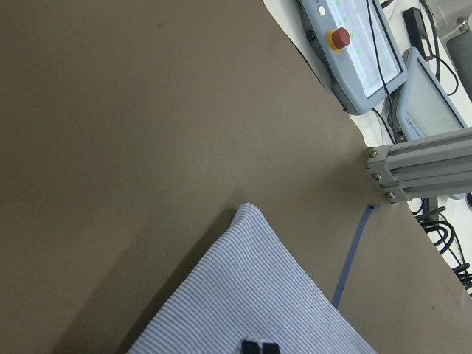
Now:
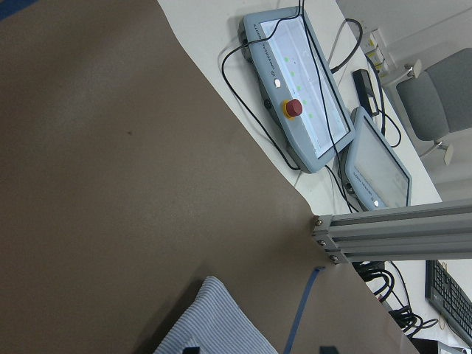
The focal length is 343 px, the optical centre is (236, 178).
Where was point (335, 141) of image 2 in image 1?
[386, 82]
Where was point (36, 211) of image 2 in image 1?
[54, 97]
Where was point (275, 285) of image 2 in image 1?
[325, 217]
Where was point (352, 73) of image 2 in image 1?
[403, 13]
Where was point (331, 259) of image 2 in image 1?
[387, 197]
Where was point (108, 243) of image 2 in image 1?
[137, 145]
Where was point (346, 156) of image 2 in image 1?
[397, 101]
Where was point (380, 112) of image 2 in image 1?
[434, 57]
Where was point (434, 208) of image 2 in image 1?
out of view
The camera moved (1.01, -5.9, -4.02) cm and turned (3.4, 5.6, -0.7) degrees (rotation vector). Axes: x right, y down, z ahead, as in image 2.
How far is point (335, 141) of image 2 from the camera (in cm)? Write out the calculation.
In image 1: (386, 82)
Lens distortion: small
Corrected for the turn = (386, 82) rotated by (-3.4, -5.6, 0.7) degrees = (347, 108)
Disparity in y = 108 - 141 = -33 px
Pixels from centre = 108 - 178 = -70 px
Depth = (focal length * move down - pixels from centre * move ahead) / disparity = (343 * (-5.9) - (-70) * (-4.02)) / (-33) = (-2023.7 - 281.4) / (-33) = -2305.1 / (-33) = 69.9 cm
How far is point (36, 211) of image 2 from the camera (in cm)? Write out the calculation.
In image 1: (54, 97)
Lens distortion: small
Corrected for the turn = (54, 97) rotated by (-3.4, -5.6, 0.7) degrees = (12, 112)
Disparity in y = 112 - 211 = -99 px
Pixels from centre = 112 - 178 = -66 px
Depth = (focal length * move down - pixels from centre * move ahead) / disparity = (343 * (-5.9) - (-66) * (-4.02)) / (-99) = (-2023.7 - 265.32) / (-99) = -2289.02 / (-99) = 23.1 cm
